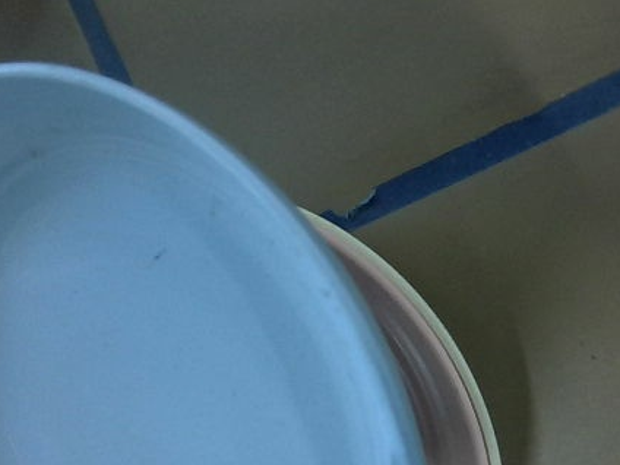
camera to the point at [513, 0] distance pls It's roughly 20.4 cm from the lens.
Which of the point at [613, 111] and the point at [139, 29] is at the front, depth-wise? The nearer one is the point at [613, 111].
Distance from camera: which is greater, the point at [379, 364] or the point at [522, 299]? It would be the point at [522, 299].
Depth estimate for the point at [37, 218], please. 19.7 cm.
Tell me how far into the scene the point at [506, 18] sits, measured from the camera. The depth is 20.5 cm.
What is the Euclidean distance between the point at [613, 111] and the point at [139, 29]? The distance is about 16.0 cm.
